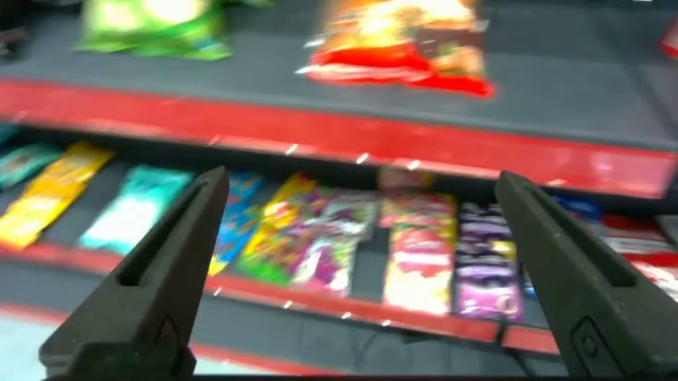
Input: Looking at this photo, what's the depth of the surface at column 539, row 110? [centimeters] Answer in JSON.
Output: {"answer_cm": 31.8}
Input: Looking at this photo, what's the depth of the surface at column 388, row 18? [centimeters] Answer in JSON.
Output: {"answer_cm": 32.1}
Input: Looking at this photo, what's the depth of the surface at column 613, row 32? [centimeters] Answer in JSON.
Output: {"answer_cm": 42.3}
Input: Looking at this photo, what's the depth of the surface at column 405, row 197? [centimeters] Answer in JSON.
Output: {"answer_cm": 74.6}
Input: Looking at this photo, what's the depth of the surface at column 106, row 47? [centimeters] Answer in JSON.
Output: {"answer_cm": 39.0}
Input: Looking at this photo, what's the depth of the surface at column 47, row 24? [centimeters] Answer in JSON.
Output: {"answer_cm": 43.8}
